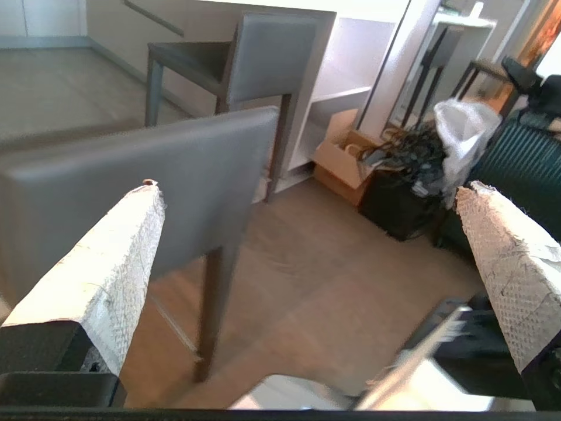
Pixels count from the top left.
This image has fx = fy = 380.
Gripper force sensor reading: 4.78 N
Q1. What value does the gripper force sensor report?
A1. The gripper force sensor reports 4.78 N.

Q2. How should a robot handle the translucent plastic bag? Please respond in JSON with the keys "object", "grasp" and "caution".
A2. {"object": "translucent plastic bag", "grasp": "pinch the gathered material near the top and lift slowly", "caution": "avoid tearing the thin plastic or snagging the nearby cables"}

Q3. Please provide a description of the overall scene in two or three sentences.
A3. The photograph shows an indoor area with a wood-toned floor and grey upholstered chairs near a white counter. Assorted items, including an open carton, tangled dark cables and a translucent plastic bag, are gathered on the floor toward the right. Two gripper fingers wrapped in pale, textured material extend into the view from the lower left and right.

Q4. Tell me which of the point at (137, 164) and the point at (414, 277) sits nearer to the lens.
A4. The point at (137, 164).

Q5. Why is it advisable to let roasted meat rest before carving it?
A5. Resting allows the juices to redistribute, so that the meat remains moist when it is carved.

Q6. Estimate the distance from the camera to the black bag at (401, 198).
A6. About 1.7 meters.

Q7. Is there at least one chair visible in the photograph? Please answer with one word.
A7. Yes

